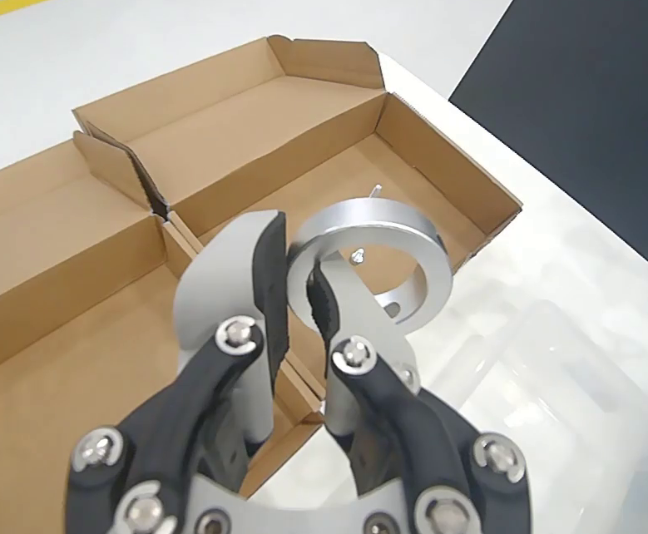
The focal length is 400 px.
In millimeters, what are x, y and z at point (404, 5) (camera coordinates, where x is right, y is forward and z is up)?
(450, 2145, 1448)

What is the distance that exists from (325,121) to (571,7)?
864 millimetres

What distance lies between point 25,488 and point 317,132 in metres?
0.42

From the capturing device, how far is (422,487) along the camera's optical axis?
0.223 feet

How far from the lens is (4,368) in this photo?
1.031 feet

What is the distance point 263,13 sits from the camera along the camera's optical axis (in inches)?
70.49

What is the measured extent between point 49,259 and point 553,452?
0.50 meters

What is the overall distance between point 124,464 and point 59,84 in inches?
66.50

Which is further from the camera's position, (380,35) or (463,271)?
(380,35)

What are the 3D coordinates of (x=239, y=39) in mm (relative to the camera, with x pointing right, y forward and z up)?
(-366, 1670, 998)

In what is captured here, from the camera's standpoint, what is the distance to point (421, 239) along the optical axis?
123 millimetres

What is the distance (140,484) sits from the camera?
63mm

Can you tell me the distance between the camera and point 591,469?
1.333ft

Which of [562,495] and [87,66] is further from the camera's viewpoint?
[87,66]

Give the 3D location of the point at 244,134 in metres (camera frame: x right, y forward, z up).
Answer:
(-0.089, 0.437, 0.149)

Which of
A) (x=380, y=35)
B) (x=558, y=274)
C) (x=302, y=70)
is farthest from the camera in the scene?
(x=380, y=35)

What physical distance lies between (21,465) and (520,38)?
128.2 centimetres

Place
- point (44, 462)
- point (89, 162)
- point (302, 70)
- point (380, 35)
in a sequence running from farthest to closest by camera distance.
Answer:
1. point (380, 35)
2. point (302, 70)
3. point (89, 162)
4. point (44, 462)

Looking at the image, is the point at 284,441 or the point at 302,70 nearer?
the point at 284,441

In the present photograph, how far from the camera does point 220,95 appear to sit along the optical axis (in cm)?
56.0

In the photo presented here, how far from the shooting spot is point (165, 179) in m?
0.39

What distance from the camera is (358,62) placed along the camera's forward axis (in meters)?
0.50

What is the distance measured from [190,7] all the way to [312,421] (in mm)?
1950
